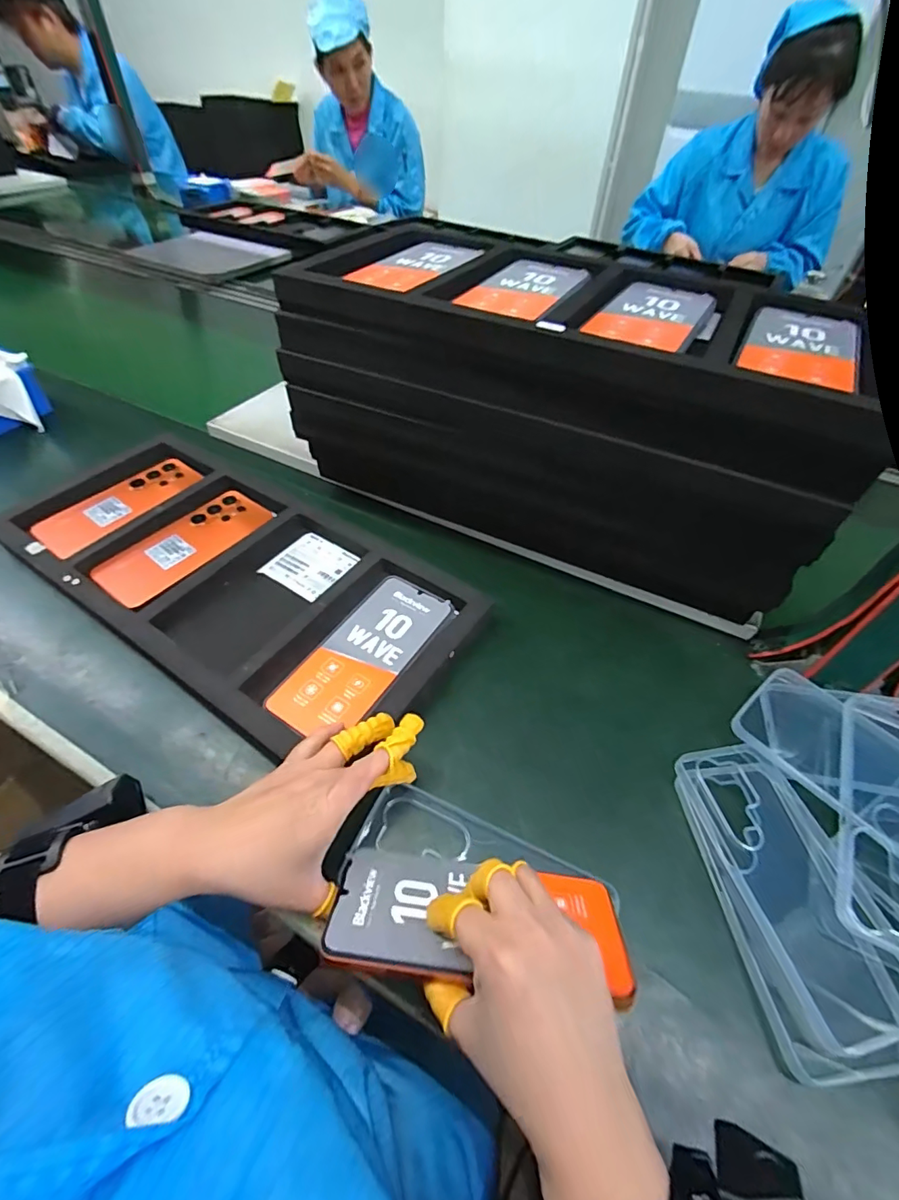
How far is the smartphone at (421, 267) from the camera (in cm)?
48.2
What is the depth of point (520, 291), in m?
0.439
